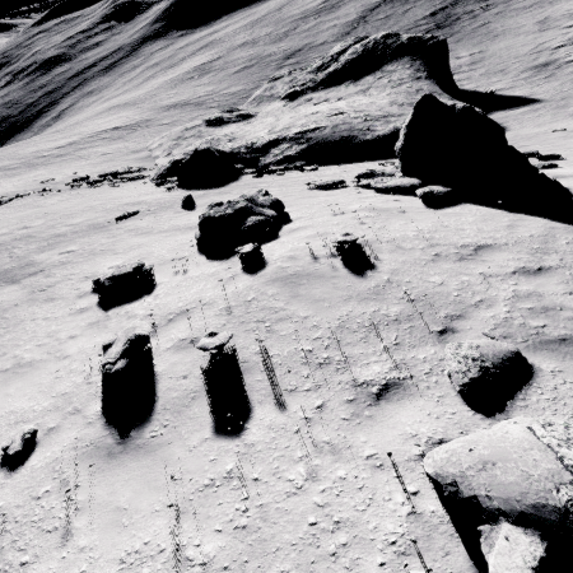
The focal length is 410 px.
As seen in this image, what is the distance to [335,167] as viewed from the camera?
21.2 m

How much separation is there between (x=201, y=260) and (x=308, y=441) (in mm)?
5949

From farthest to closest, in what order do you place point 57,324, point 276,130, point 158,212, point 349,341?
point 276,130 > point 158,212 > point 57,324 > point 349,341

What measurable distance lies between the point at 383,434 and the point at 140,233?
457 inches

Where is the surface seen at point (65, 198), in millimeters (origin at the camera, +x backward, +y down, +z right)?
(-24197, -5621, -14016)

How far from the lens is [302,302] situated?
7072 mm

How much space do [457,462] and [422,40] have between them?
39.0 metres

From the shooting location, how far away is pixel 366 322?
6443 millimetres

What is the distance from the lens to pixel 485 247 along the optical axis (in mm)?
8103

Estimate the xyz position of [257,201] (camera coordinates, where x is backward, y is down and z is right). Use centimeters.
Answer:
(-1128, -239, -85)

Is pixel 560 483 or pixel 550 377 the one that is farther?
pixel 550 377

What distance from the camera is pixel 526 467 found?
11.8 ft

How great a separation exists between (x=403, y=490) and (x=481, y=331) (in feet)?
9.14

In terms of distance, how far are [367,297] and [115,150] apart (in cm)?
3861

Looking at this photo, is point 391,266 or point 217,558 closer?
point 217,558

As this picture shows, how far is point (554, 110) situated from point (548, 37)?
2025 centimetres

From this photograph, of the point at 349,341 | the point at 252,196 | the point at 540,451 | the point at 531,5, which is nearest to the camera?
the point at 540,451

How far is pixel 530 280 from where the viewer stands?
6.92m

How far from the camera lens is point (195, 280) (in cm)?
876

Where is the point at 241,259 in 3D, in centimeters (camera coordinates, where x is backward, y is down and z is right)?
(-897, -63, -104)

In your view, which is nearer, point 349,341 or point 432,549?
point 432,549

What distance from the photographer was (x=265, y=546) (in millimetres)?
3688

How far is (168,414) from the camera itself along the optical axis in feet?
18.1
